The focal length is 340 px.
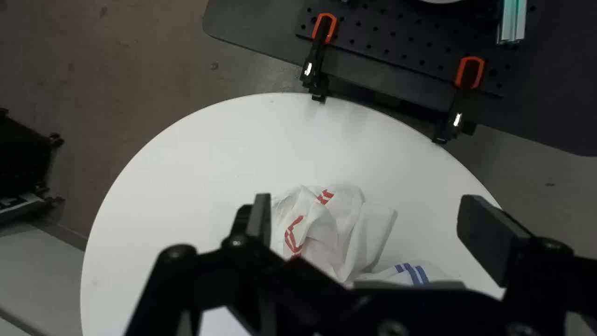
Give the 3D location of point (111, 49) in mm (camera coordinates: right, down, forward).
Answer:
(-853, -541, 1551)

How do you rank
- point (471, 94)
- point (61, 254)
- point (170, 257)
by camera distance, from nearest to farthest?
point (170, 257), point (471, 94), point (61, 254)

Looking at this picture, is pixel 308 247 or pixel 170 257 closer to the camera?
pixel 170 257

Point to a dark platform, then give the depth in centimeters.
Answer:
(261, 32), 55.3 centimeters

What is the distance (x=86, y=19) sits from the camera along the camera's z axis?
157.6 centimetres

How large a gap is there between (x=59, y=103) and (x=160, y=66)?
571 mm

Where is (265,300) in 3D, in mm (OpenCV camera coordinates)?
(-10, 37, 97)

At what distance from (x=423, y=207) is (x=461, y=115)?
8.00 inches

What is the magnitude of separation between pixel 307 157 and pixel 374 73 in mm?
203

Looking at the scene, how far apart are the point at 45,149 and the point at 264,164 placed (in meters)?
1.44

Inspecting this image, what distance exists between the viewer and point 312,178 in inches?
24.94

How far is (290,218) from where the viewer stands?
1.871ft

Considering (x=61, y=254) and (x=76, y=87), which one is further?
(x=76, y=87)

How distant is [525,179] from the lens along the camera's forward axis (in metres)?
1.24

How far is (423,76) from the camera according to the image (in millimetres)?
483

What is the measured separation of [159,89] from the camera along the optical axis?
1502mm

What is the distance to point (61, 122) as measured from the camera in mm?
1640

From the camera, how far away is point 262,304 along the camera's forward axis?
9.9 cm
